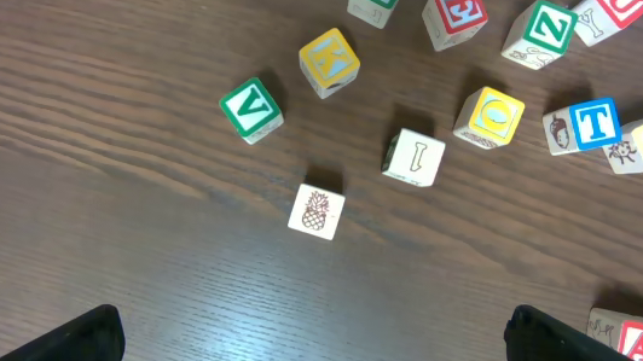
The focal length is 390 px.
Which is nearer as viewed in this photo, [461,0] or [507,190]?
[461,0]

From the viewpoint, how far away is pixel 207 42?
0.937ft

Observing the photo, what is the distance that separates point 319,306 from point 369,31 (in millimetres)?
202

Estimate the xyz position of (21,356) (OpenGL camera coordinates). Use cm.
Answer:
(-5.2, -3.0, -6.5)

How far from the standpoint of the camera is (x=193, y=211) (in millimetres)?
280

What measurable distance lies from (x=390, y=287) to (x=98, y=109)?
24.9cm

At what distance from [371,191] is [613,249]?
18.0 cm

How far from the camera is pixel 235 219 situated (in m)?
0.28

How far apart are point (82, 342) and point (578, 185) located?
0.32 metres

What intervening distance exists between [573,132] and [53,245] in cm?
36.7

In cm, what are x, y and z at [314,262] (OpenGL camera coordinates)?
(-0.5, -5.9, -28.1)

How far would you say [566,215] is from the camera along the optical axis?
0.29m

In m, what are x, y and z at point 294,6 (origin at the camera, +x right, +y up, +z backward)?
(-0.020, 0.127, -0.288)

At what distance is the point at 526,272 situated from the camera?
284 millimetres

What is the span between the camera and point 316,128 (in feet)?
0.93

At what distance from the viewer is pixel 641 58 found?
29.2 cm

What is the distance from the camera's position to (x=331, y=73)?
10.06 inches

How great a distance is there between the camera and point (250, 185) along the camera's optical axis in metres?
0.28

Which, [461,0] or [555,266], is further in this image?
[555,266]

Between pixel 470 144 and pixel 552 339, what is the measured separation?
0.23 meters
